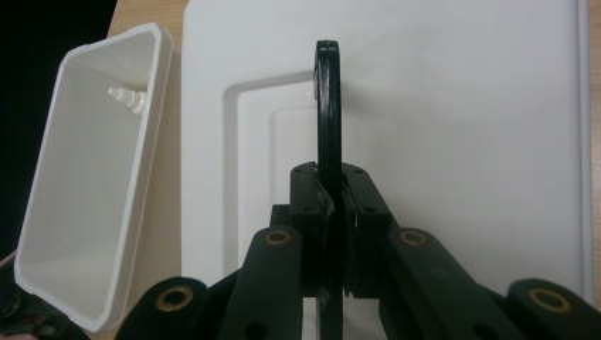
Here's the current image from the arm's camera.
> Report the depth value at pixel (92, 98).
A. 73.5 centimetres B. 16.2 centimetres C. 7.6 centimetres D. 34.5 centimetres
D.
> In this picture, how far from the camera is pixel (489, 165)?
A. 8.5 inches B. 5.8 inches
B.
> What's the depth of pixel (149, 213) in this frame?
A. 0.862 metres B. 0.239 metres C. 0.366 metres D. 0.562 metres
B.
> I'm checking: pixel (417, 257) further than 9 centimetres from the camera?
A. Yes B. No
B.
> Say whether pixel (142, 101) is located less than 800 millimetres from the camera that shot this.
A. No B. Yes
B.
